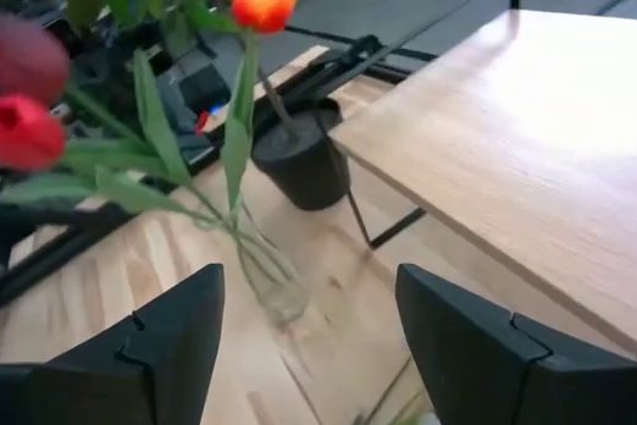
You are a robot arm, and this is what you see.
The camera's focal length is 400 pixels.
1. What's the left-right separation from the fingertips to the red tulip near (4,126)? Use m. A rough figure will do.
The left/right gap between the gripper fingers and the red tulip near (4,126) measures 0.13 metres left.
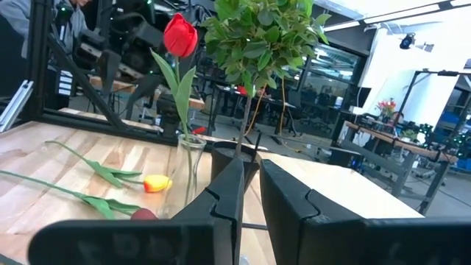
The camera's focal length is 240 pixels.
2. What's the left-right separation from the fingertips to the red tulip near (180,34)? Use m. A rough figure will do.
The left/right gap between the gripper fingers and the red tulip near (180,34) measures 0.07 metres left.
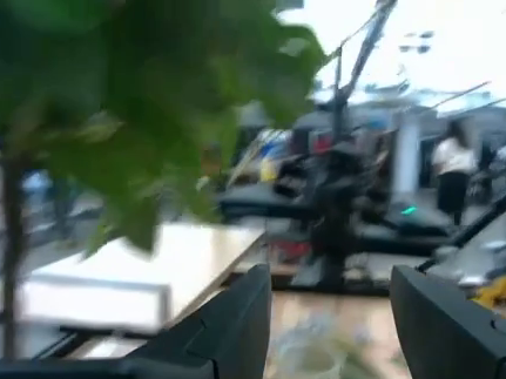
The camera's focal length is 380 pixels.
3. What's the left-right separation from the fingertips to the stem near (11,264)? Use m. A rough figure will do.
The left/right gap between the gripper fingers and the stem near (11,264) measures 0.12 metres left.
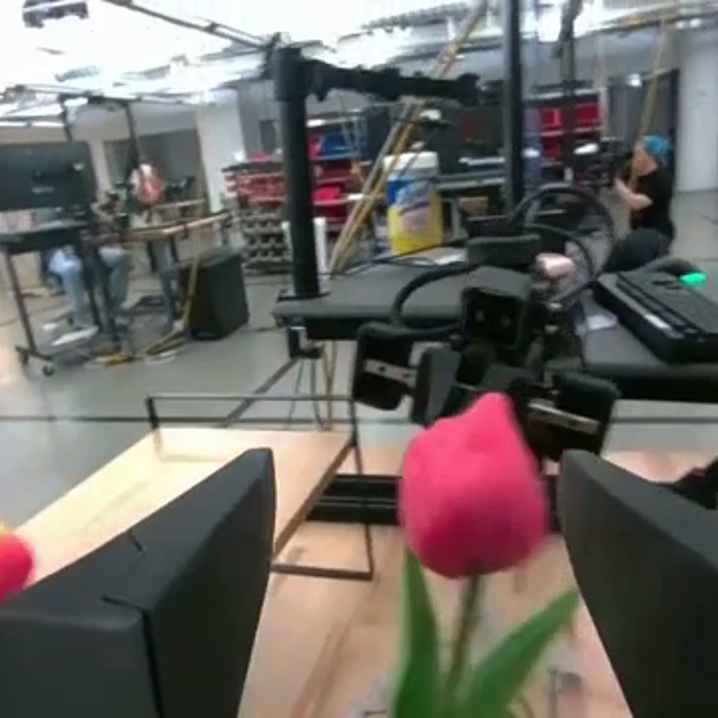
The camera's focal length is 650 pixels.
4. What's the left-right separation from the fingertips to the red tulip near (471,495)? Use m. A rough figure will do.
The left/right gap between the gripper fingers and the red tulip near (471,495) measures 0.02 metres right.
